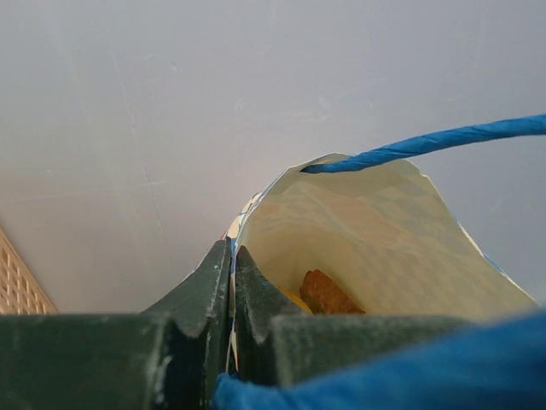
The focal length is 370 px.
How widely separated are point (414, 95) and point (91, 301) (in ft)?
1.367

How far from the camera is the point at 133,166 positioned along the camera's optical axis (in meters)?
0.335

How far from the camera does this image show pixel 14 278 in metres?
0.346

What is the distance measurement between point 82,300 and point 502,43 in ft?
1.615

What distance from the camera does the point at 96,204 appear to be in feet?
1.166

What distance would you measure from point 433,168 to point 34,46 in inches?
14.02

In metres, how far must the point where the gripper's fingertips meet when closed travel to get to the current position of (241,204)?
0.220

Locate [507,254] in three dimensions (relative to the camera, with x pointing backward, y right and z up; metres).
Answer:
(-0.424, 0.253, -0.054)

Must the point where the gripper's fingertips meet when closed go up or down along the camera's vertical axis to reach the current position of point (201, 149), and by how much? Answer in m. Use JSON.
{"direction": "up", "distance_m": 0.071}

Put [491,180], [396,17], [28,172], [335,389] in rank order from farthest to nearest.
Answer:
[491,180], [28,172], [396,17], [335,389]

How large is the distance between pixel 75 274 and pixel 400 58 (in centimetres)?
39.7

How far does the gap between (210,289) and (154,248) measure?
12.53 inches

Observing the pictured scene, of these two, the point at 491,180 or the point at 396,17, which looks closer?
the point at 396,17

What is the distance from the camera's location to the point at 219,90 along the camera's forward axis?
0.986 feet

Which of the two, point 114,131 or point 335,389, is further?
point 114,131

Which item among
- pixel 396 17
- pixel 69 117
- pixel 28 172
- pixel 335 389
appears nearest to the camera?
pixel 335 389

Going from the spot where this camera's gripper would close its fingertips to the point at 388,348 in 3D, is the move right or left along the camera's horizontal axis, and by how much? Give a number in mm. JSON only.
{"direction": "right", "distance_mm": 27}

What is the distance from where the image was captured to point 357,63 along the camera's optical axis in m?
0.297

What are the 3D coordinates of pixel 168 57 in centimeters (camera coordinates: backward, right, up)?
(-28.3, -8.2, 11.6)

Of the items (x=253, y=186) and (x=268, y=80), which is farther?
(x=253, y=186)

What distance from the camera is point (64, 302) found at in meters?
0.432

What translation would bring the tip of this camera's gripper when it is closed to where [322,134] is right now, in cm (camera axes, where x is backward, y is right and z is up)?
(-18.2, 6.0, 8.2)

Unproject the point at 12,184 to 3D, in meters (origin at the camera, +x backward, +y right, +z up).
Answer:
(-0.335, -0.255, 0.021)

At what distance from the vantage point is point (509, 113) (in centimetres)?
33.1

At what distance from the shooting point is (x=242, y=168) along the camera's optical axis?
1.130ft

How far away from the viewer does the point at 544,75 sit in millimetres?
313

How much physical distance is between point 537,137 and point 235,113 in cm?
26.8
